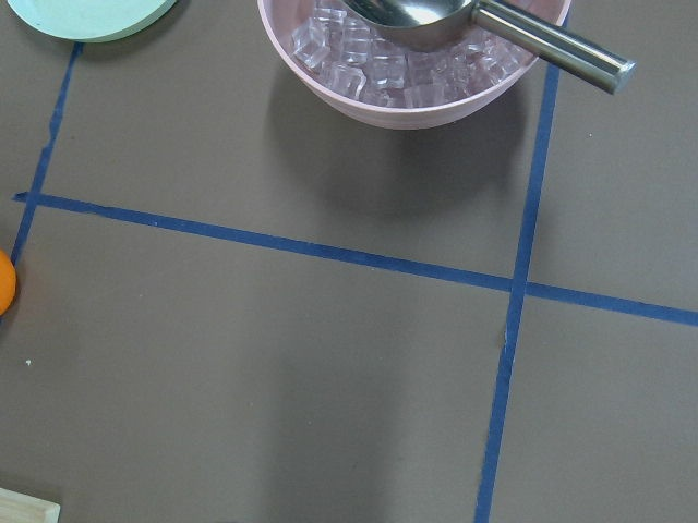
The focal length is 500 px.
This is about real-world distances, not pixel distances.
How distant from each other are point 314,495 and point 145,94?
351 mm

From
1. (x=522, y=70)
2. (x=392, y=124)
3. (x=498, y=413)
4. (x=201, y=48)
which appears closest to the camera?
(x=522, y=70)

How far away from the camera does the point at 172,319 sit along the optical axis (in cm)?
39.6

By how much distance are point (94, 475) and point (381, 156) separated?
33.0 cm

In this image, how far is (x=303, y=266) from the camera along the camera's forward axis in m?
0.392

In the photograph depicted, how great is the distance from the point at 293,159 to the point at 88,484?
29.6 cm

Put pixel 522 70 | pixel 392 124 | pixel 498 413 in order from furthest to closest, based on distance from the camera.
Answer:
1. pixel 498 413
2. pixel 392 124
3. pixel 522 70

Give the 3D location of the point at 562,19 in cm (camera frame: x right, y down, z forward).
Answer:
(12.6, -14.4, 30.0)

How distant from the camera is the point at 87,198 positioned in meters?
0.419

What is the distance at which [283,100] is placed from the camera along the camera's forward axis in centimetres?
41.6

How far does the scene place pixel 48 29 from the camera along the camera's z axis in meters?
0.432

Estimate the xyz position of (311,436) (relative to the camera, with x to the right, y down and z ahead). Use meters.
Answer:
(-0.029, 0.130, 0.371)

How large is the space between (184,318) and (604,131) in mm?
355

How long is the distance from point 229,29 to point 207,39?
2.1 cm

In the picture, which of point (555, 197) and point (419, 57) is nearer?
point (419, 57)

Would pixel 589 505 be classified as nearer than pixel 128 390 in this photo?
Yes

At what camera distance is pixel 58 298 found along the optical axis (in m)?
0.408

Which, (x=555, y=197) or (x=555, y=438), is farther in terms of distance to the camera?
(x=555, y=197)

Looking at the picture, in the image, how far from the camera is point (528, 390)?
14.21 inches

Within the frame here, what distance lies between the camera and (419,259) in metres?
0.384

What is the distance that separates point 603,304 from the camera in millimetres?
365

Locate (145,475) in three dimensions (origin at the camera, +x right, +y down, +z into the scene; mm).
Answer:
(-154, 163, 379)

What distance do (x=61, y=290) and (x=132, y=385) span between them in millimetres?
99
